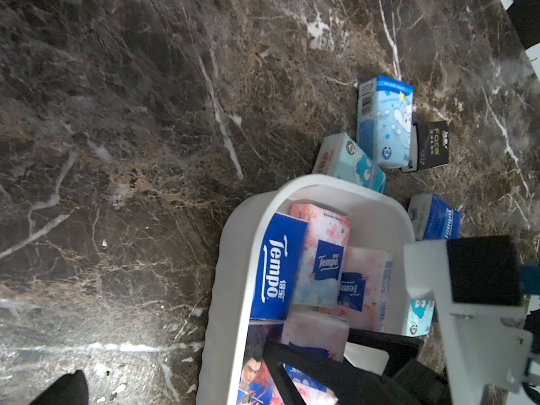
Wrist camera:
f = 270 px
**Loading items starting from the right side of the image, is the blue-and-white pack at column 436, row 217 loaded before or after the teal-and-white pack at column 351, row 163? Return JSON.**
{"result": "before"}

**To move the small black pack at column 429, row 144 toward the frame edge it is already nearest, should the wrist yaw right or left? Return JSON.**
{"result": "left"}

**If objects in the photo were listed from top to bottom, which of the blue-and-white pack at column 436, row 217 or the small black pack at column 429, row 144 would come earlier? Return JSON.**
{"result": "the small black pack"}

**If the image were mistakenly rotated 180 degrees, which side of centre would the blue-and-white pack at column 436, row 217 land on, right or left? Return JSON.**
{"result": "left"}

